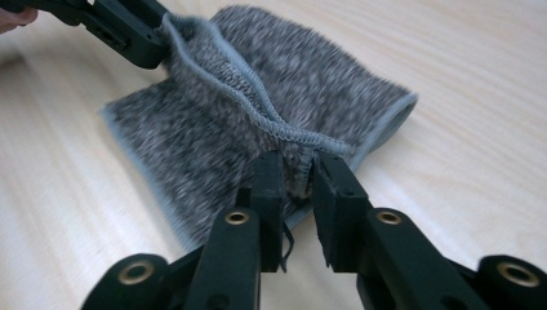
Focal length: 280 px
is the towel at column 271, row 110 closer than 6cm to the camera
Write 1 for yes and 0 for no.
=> 0
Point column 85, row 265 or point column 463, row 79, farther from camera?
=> I'd go with point column 463, row 79.
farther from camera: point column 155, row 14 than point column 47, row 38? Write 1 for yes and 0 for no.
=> 0
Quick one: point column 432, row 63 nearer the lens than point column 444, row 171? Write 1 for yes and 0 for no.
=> 0
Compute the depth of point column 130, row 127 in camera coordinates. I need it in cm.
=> Its depth is about 16.6cm.
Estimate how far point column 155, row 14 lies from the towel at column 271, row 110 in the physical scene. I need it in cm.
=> Around 10.6cm.
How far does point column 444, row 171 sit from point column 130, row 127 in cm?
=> Just about 18.5cm.
